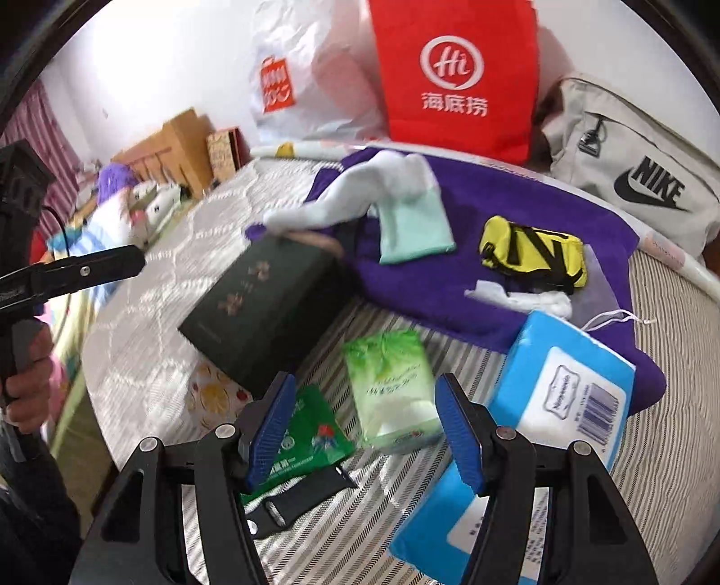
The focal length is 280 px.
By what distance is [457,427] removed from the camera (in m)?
0.085

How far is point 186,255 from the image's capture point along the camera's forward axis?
13.10 inches

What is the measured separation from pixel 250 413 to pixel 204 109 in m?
1.017

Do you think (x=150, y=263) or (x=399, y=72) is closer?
(x=399, y=72)

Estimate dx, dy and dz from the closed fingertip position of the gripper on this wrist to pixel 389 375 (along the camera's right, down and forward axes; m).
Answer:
(0.014, 0.007, 0.041)

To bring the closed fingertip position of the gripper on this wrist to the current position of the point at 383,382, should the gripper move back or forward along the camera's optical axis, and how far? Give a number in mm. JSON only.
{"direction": "forward", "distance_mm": 39}

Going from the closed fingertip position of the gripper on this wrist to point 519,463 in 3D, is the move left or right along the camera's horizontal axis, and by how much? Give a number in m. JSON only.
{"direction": "right", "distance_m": 0.041}

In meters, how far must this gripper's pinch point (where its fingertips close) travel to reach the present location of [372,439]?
0.048

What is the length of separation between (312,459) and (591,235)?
33.5 centimetres

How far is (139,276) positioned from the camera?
0.332 m

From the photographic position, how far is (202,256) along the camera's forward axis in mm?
322

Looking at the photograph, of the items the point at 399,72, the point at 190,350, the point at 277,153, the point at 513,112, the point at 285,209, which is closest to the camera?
the point at 285,209

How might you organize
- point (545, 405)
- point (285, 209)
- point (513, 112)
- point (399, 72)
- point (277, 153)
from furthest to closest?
point (277, 153)
point (399, 72)
point (513, 112)
point (285, 209)
point (545, 405)

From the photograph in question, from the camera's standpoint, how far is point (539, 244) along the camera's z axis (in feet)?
0.699

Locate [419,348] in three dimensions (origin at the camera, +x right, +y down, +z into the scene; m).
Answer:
(0.036, 0.028, 0.181)

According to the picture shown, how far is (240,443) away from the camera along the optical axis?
6.9cm

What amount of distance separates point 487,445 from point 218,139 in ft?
3.221

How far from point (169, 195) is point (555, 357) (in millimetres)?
1364

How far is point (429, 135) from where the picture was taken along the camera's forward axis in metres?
0.367

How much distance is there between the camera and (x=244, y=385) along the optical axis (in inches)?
6.08

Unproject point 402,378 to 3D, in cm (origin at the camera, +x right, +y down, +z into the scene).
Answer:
(2.3, 4.5, 16.8)

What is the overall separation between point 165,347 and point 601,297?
1.407ft

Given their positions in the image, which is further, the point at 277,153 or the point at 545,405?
the point at 277,153

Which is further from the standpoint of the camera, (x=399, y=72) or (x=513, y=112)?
(x=399, y=72)

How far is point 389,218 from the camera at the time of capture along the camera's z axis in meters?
0.250

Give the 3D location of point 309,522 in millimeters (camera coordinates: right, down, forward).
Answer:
(-37, 145, 141)

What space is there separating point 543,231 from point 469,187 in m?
0.111
